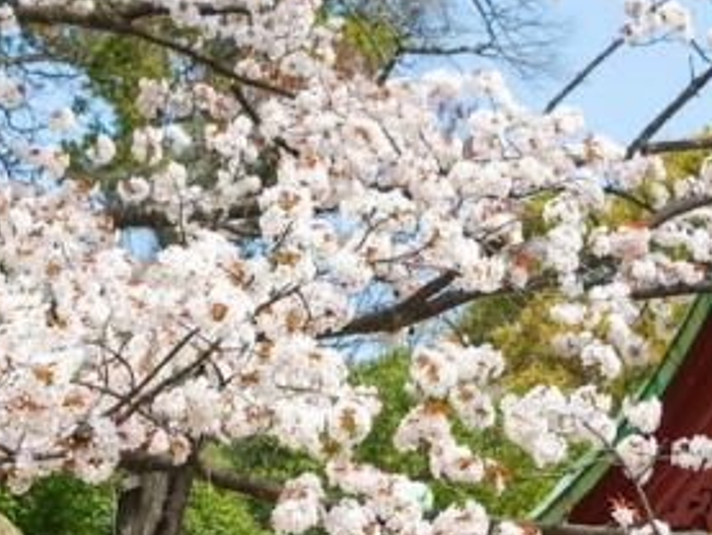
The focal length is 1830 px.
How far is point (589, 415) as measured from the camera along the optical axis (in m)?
6.58

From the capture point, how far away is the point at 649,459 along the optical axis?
6.71 m

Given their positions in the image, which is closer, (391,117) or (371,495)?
(371,495)

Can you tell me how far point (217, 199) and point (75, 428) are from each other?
2.23 metres

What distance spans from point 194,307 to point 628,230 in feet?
7.01

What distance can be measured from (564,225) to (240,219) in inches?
51.0

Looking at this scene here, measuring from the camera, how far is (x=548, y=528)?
20.0 feet

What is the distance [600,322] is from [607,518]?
77 centimetres

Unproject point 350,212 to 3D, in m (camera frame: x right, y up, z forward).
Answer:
(-0.02, 0.19, 6.47)

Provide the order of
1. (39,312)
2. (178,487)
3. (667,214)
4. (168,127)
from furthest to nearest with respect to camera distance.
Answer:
(178,487), (168,127), (667,214), (39,312)

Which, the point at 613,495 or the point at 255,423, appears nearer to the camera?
the point at 255,423

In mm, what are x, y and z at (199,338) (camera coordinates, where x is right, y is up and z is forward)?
(-471, -213, 5589)

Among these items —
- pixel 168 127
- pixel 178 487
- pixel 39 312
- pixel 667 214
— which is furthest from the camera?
pixel 178 487

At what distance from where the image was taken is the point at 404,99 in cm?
764

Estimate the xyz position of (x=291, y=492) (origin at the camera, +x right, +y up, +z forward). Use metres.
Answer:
(-0.21, -0.74, 6.11)

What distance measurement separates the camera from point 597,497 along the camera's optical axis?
718 cm

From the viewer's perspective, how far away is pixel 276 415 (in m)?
5.79

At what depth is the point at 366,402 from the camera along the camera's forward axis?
5857 millimetres

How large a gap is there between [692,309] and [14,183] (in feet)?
8.98

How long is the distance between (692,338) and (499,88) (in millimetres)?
1248

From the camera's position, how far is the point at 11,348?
5.58 m

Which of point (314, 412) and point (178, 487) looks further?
point (178, 487)

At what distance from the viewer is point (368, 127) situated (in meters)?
7.05
